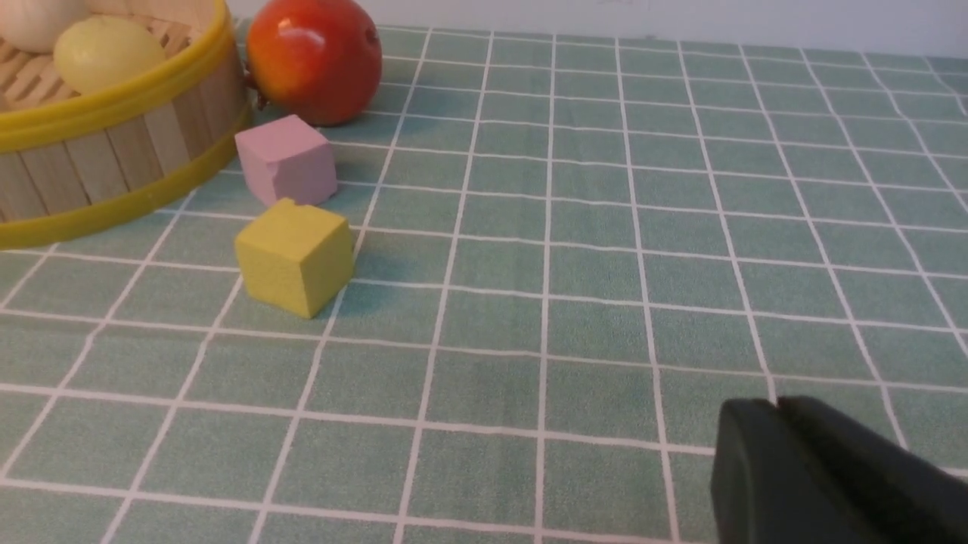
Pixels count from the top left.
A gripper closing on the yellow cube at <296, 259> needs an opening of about 0.053 m.
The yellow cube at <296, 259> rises 0.036 m from the work surface.
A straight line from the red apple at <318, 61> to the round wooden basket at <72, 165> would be 0.135 m long.
